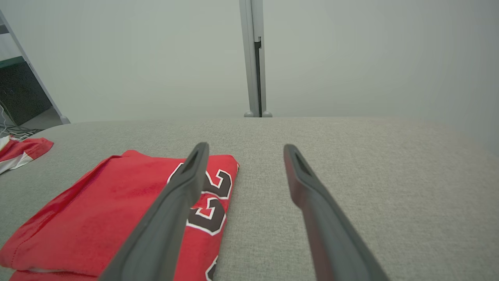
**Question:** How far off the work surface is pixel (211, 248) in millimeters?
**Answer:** about 16 millimeters

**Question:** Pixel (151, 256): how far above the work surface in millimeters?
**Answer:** about 136 millimeters

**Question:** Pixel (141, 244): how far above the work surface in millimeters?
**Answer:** about 138 millimeters

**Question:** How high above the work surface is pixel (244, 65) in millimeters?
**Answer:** about 59 millimeters

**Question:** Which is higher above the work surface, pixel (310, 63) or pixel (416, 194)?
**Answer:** pixel (310, 63)

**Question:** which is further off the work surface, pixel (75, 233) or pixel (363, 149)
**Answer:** pixel (75, 233)

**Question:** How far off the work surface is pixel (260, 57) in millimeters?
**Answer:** about 80 millimeters

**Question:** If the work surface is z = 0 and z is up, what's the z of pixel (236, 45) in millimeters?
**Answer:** about 120 millimeters

